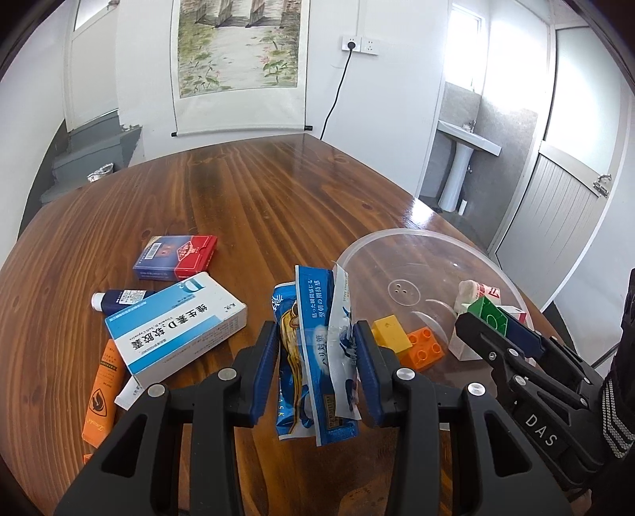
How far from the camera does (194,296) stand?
188mm

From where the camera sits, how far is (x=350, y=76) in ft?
2.842

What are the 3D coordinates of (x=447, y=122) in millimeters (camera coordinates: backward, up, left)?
(-1613, 1235, -1164)

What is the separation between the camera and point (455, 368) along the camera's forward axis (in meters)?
0.178

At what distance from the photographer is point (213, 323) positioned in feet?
0.558

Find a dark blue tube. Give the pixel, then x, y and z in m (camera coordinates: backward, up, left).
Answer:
[118,298], at (-0.183, -0.033, 0.192)

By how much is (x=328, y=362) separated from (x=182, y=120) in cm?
143.0

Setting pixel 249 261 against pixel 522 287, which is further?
pixel 522 287

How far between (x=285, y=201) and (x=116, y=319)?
0.286 m

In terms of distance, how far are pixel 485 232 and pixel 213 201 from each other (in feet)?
6.561

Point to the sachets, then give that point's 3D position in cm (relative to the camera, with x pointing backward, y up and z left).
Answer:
(317,357), at (-10.1, -4.0, -0.2)

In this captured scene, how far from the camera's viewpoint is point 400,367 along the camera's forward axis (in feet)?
0.267

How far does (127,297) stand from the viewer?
185 mm

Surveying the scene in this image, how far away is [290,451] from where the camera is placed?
0.428ft

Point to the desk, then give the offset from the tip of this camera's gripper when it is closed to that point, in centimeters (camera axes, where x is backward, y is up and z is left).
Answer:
[258, 190], offset (-26.0, 16.0, 9.2)

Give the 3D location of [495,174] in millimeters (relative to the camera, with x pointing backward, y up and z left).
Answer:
(-1423, 710, -1427)

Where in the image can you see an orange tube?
(102, 392)

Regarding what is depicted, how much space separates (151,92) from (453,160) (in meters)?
2.365

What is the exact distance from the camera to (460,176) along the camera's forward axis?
1.767 m

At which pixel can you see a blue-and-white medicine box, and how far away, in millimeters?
[176, 324], 159 millimeters

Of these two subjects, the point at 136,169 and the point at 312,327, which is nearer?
the point at 312,327

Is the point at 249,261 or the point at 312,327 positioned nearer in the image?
the point at 312,327
